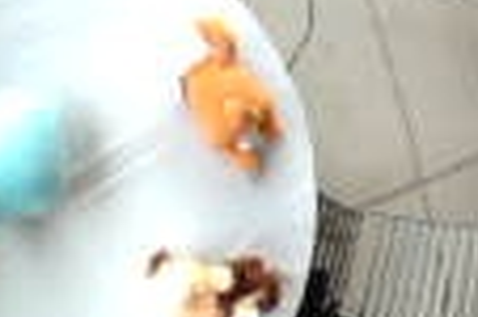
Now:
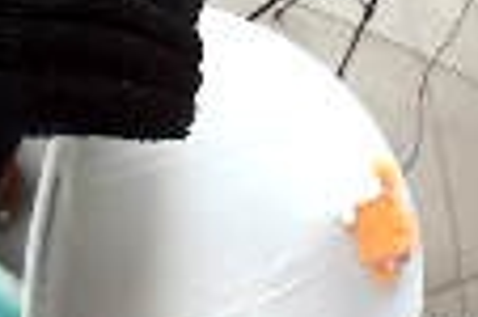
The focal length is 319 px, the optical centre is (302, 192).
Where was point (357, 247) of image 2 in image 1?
[198, 125]
